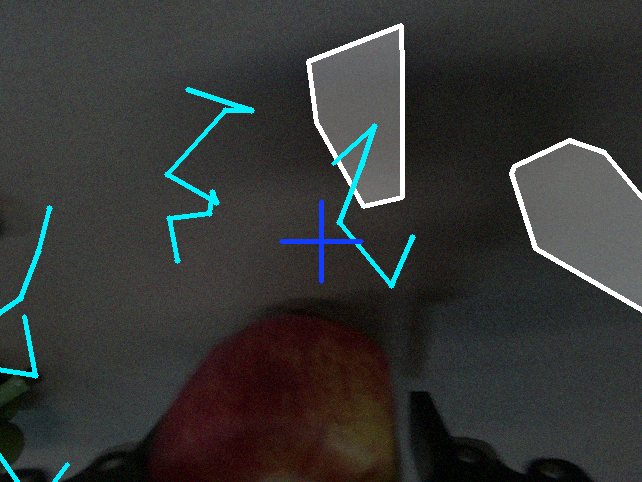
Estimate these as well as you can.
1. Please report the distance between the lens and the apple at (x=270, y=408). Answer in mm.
98
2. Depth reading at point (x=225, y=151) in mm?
119
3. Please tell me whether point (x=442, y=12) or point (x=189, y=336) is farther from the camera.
point (x=189, y=336)
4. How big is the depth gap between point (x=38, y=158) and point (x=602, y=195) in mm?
26
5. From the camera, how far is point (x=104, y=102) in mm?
119
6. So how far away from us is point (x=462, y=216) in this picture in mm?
115
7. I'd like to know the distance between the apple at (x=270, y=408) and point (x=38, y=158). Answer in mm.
106
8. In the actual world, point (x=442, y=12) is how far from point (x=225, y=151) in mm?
66
